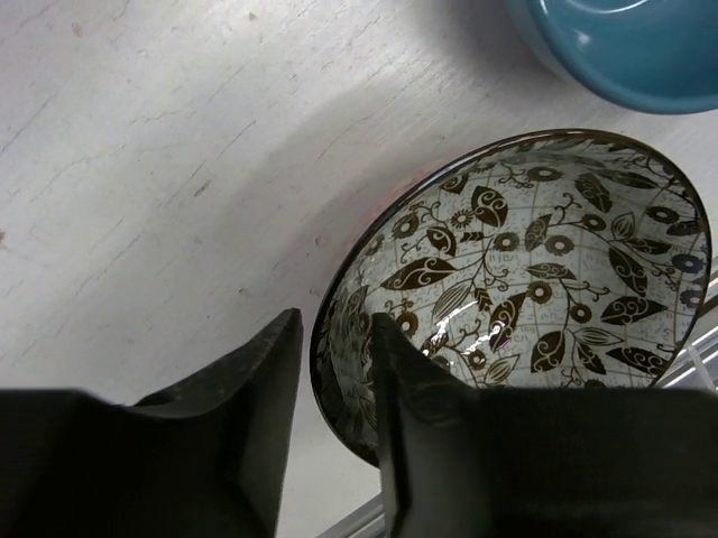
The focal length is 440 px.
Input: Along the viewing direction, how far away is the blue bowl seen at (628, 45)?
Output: 5.3 inches
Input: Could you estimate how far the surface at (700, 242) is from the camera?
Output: 5.0 inches
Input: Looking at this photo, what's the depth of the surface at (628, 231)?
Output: 5.4 inches
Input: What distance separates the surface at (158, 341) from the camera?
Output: 6.6 inches
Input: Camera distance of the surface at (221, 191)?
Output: 5.7 inches
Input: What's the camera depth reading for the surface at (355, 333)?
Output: 5.7 inches
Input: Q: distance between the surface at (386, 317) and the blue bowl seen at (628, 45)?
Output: 4.4 inches
